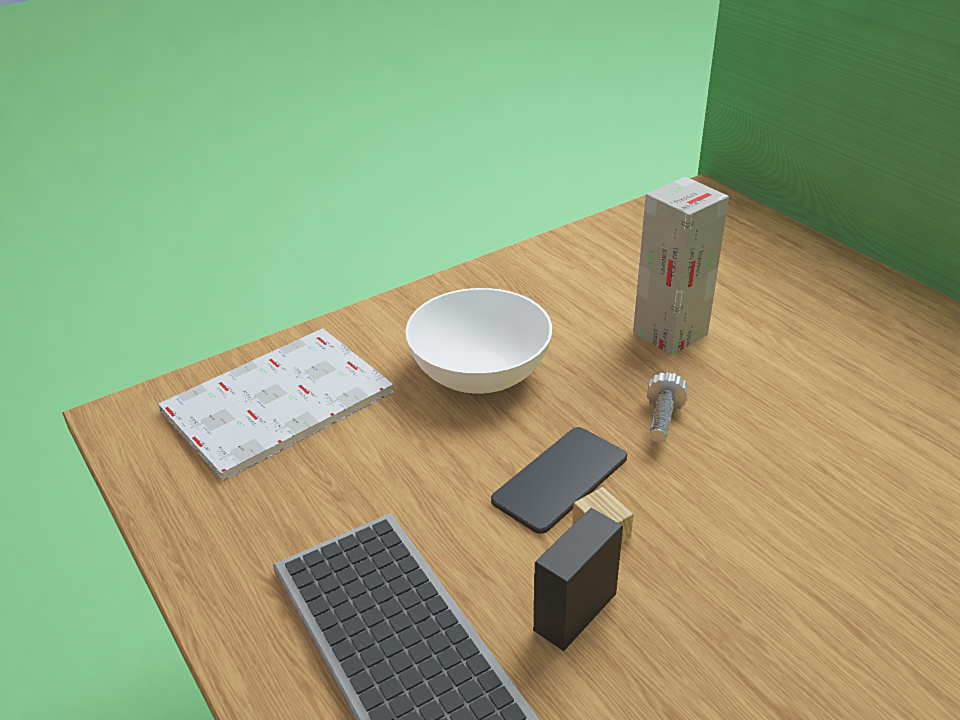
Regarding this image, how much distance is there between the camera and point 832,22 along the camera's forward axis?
4.243ft

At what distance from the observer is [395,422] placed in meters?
1.11

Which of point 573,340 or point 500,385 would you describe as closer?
point 500,385

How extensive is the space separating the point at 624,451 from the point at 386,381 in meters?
0.30

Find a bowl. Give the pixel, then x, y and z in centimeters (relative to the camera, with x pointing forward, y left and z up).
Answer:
(479, 339), at (122.2, 0.1, 2.7)

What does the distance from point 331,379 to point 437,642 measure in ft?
1.36

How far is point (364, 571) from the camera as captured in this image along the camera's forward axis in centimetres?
91.1

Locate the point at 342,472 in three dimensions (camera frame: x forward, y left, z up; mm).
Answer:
(1046, 153, -125)

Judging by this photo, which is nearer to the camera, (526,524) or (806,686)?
(806,686)

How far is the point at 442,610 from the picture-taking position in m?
0.88

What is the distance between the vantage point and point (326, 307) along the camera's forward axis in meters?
2.42

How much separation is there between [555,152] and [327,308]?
110.6 cm

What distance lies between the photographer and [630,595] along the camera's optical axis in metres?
0.90

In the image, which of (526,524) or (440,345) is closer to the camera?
(526,524)

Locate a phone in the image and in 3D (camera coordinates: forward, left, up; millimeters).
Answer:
(558, 479), at (1018, -85, -129)

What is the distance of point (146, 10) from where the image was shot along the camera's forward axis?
4467 mm

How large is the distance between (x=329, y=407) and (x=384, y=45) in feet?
10.54

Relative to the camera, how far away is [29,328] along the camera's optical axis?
237.9 centimetres

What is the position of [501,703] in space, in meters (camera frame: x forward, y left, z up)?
(0.795, -0.018, -0.290)
